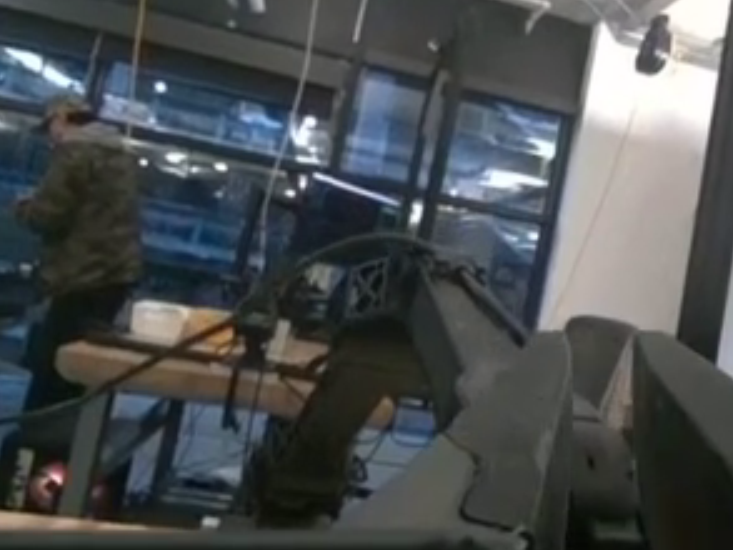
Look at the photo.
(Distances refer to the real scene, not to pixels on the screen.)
Q1. Determine the distance from the spot at pixel x=646, y=148 to the spot at pixel x=273, y=323.
A1. It's about 9.0 feet.

Q2. Out of the spot at pixel x=313, y=66 and the spot at pixel x=158, y=421, which is closer in?
A2. Going with the spot at pixel x=158, y=421.

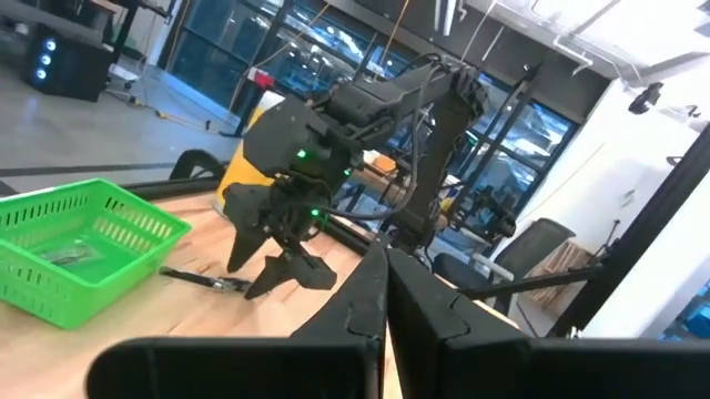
Q3. Determine the distance from the spot at pixel x=490, y=203 to the spot at pixel x=92, y=51.
A3. It's about 10.4 feet.

Q4. Out of the spot at pixel x=19, y=261 and the spot at pixel x=462, y=41, which is closer in?
A4. Going with the spot at pixel x=19, y=261.

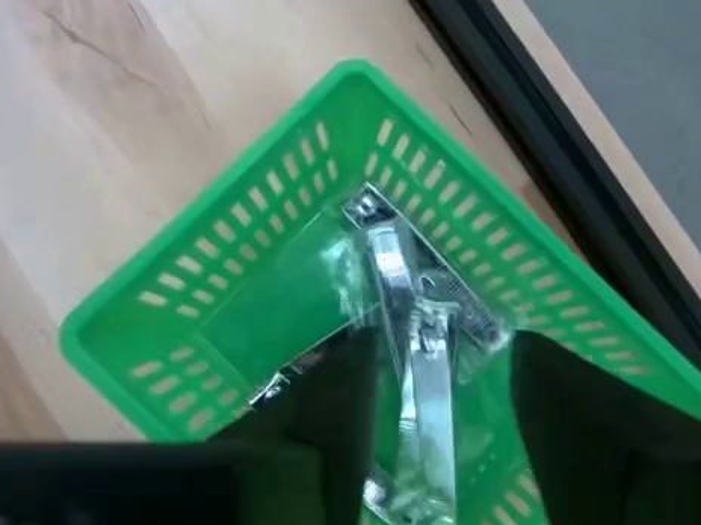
Q5. Determine the distance from the spot at pixel x=195, y=334 to the spot at pixel x=503, y=293.
A5. It's about 0.4 feet.

